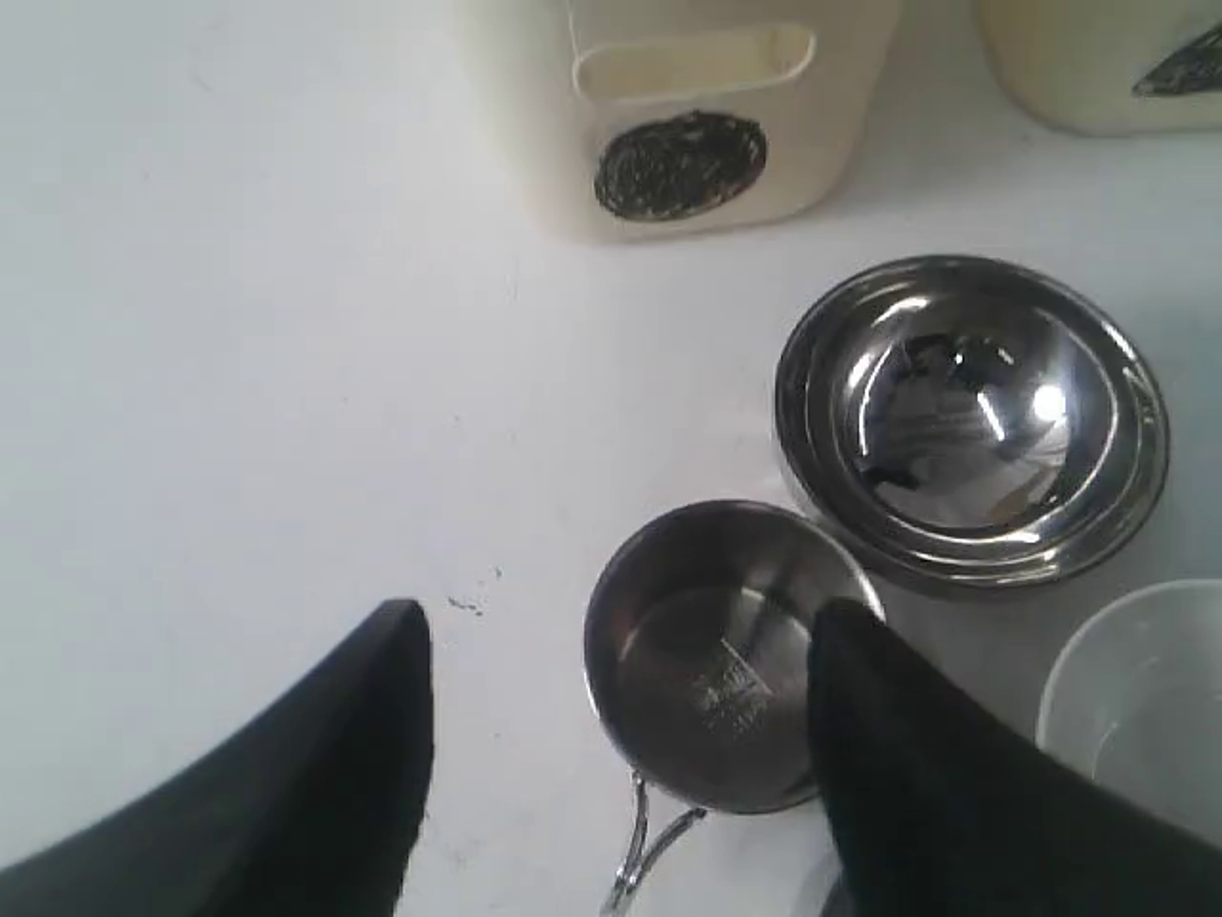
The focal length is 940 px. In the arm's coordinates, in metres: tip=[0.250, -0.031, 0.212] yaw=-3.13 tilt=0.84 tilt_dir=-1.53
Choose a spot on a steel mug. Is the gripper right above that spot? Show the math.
Steel mug: at (716, 660)
Going straight down, the gripper lands at: (635, 813)
Offset right in the picture ≈ 0.029 m
Offset up in the picture ≈ 0.049 m
Picture right, in the arm's axes = (cos(yaw), sin(yaw)) = (cos(-3.13), sin(-3.13)) = (-1.000, -0.012)
Picture up, in the arm's axes = (-sin(yaw), cos(yaw)) = (0.012, -1.000)
Move = offset right · picture right + offset up · picture up = 0.029 · (-1.000, -0.012) + 0.049 · (0.012, -1.000) = (-0.028, -0.049) m
Target = tip + move = (0.250, -0.031) + (-0.028, -0.049) = (0.222, -0.080) m
Distance to move = √((-0.028)² + (-0.049)²) = 0.056 m
Lined up (within 0.02 m)? 0.056 ≥ 0.02, so no
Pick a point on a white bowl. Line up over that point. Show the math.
White bowl: at (1146, 698)
Going straight down, the gripper lands at: (635, 813)
Offset right in the picture ≈ 0.165 m
Offset up in the picture ≈ 0.034 m
Picture right, in the arm's axes = (cos(yaw), sin(yaw)) = (cos(-3.13), sin(-3.13)) = (-1.000, -0.012)
Picture up, in the arm's axes = (-sin(yaw), cos(yaw)) = (0.012, -1.000)
Move = offset right · picture right + offset up · picture up = 0.165 · (-1.000, -0.012) + 0.034 · (0.012, -1.000) = (-0.165, -0.036) m
Target = tip + move = (0.250, -0.031) + (-0.165, -0.036) = (0.085, -0.067) m
Distance to move = √((-0.165)² + (-0.036)²) = 0.169 m
Lined up to begin with (within 0.02 m)? 0.169 ≥ 0.02, so no
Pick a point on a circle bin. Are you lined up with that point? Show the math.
Circle bin: at (678, 115)
Going straight down, the gripper lands at: (635, 813)
Offset right in the picture ≈ 0.020 m
Offset up in the picture ≈ 0.226 m
Picture right, in the arm's axes = (cos(yaw), sin(yaw)) = (cos(-3.13), sin(-3.13)) = (-1.000, -0.012)
Picture up, in the arm's axes = (-sin(yaw), cos(yaw)) = (0.012, -1.000)
Move = offset right · picture right + offset up · picture up = 0.020 · (-1.000, -0.012) + 0.226 · (0.012, -1.000) = (-0.017, -0.226) m
Target = tip + move = (0.250, -0.031) + (-0.017, -0.226) = (0.233, -0.257) m
Distance to move = √((-0.017)² + (-0.226)²) = 0.227 m
Lined up (within 0.02 m)? 0.227 ≥ 0.02, so no
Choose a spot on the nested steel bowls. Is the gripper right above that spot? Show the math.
Nested steel bowls: at (972, 419)
Going straight down, the gripper lands at: (635, 813)
Offset right in the picture ≈ 0.116 m
Offset up in the picture ≈ 0.121 m
Picture right, in the arm's axes = (cos(yaw), sin(yaw)) = (cos(-3.13), sin(-3.13)) = (-1.000, -0.012)
Picture up, in the arm's axes = (-sin(yaw), cos(yaw)) = (0.012, -1.000)
Move = offset right · picture right + offset up · picture up = 0.116 · (-1.000, -0.012) + 0.121 · (0.012, -1.000) = (-0.115, -0.122) m
Target = tip + move = (0.250, -0.031) + (-0.115, -0.122) = (0.135, -0.153) m
Distance to move = √((-0.115)² + (-0.122)²) = 0.168 m
Lined up (within 0.02 m)? 0.168 ≥ 0.02, so no
